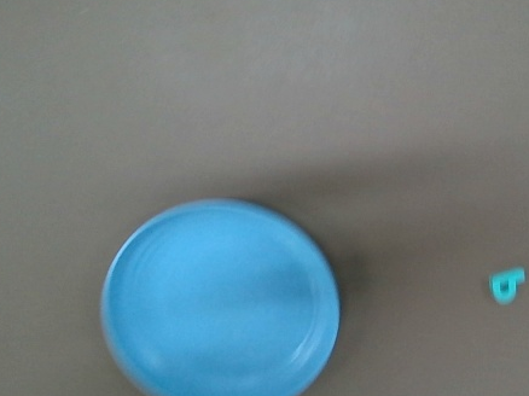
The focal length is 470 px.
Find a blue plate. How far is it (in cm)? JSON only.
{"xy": [221, 304], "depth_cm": 41.4}
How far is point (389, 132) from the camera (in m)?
0.390
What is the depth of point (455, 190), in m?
0.407
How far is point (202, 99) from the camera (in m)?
0.373
